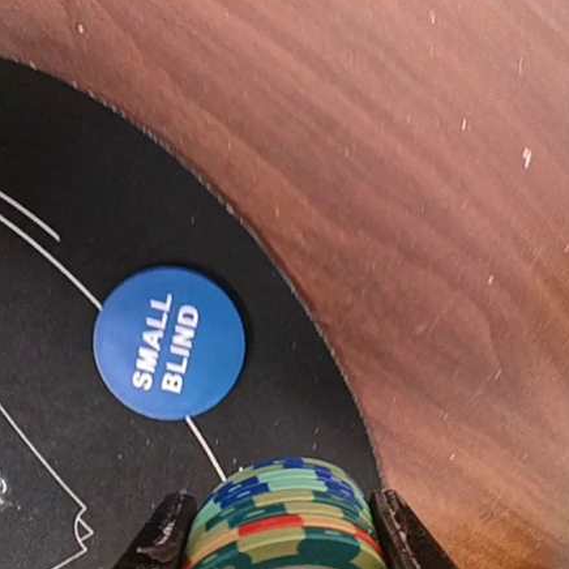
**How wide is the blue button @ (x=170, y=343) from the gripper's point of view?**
I'd estimate 5 centimeters.

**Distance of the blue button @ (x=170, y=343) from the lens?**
That's 14 centimeters.

